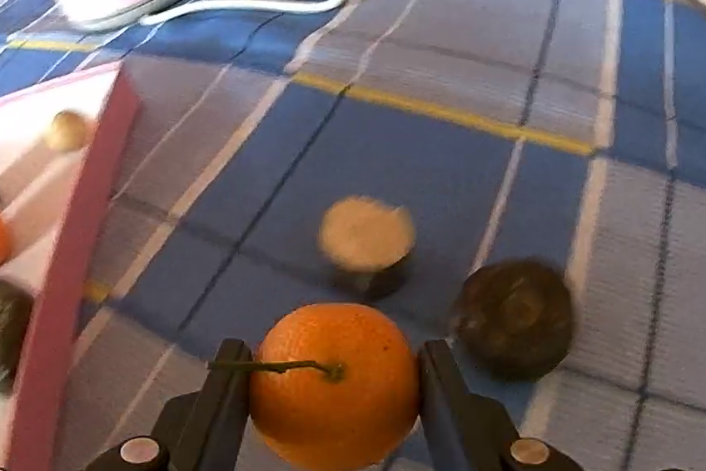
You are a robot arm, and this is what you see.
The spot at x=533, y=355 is 16 millimeters above the table.
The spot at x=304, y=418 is 68 millimeters above the table.
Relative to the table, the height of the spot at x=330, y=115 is 0 millimeters.
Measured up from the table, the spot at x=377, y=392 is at 67 millimeters.
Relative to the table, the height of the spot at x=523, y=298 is 20 millimeters.
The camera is 168 millimeters above the table.
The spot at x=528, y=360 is 16 millimeters above the table.
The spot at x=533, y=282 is 20 millimeters above the table.
